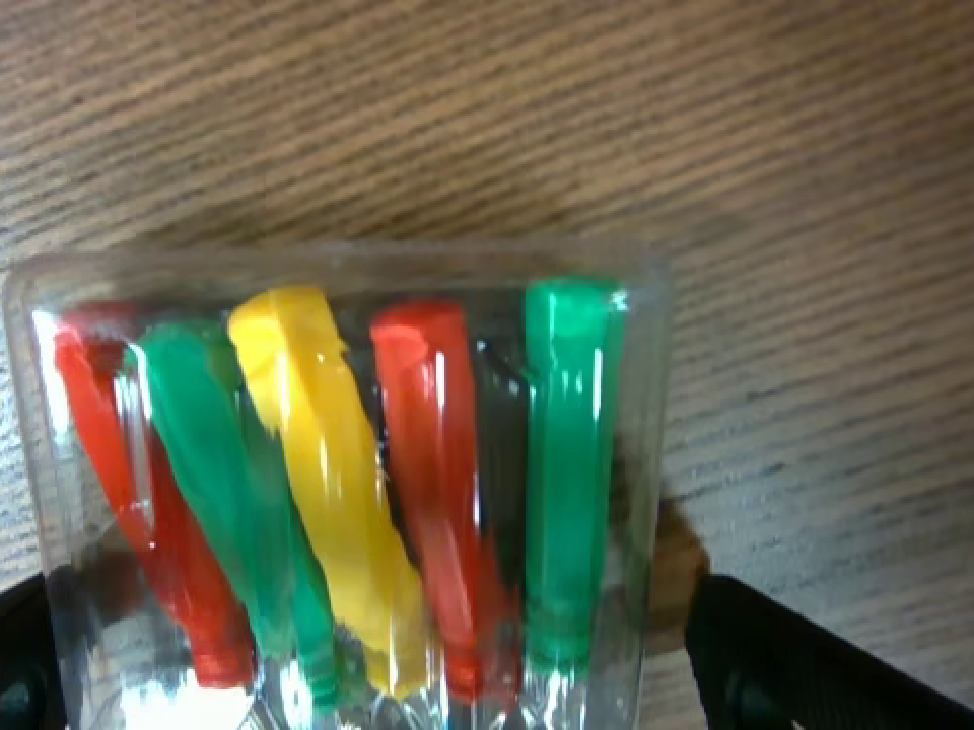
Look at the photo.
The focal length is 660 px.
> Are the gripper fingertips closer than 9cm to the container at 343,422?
yep
